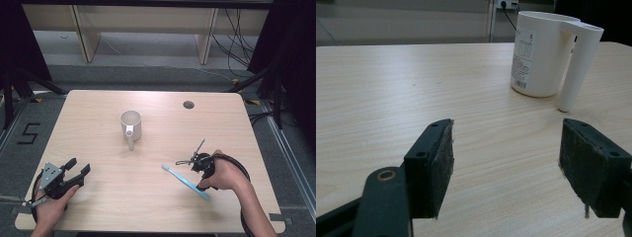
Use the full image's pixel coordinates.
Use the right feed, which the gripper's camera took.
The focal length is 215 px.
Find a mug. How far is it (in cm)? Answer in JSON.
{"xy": [545, 54], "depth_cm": 24.4}
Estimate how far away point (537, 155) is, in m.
0.185
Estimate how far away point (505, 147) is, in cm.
18.9
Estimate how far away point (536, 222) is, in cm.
13.2
